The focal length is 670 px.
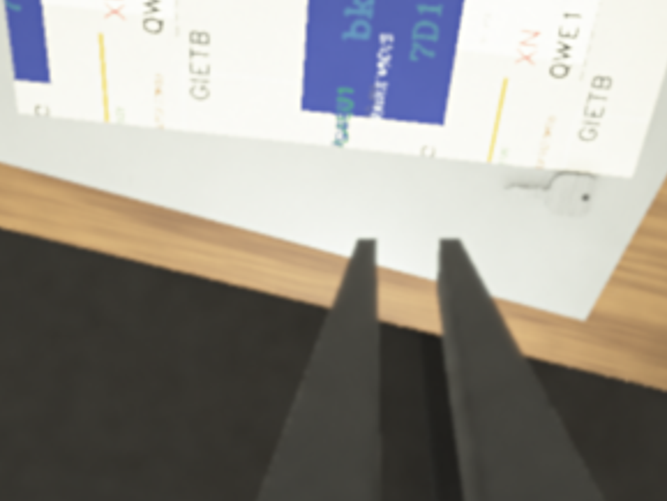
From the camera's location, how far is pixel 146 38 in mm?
300

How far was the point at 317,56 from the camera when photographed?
29.9 cm

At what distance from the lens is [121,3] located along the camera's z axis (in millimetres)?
293

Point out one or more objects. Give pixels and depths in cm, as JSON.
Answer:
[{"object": "key", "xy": [561, 195], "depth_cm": 32.4}]

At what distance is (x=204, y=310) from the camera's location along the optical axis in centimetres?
83.9
